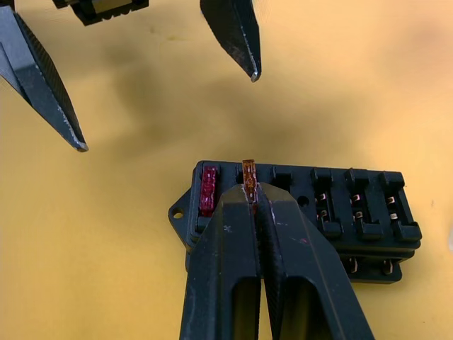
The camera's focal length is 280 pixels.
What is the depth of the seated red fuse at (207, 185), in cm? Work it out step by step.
Real span ≈ 2.2 cm
Endpoints: (206, 216), (209, 166)
Span in the image = sqrt((209 - 206)^2 + (216 - 166)^2) = 50 px
Depth = focal length * real span / span in the image = 280 * 2.2 / 50 = 12.3 cm
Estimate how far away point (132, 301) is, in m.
0.114
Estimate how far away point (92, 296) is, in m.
0.114
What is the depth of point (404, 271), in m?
0.127
